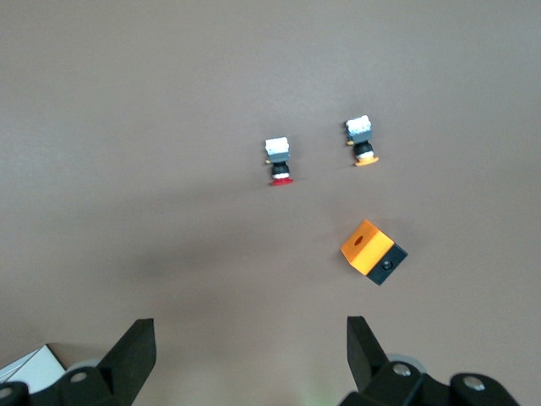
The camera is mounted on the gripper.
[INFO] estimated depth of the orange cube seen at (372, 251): 51.9 centimetres
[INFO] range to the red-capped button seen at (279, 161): 53.9 centimetres
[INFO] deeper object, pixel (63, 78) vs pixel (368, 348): pixel (63, 78)
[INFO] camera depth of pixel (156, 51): 52.0 centimetres
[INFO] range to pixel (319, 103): 54.3 centimetres
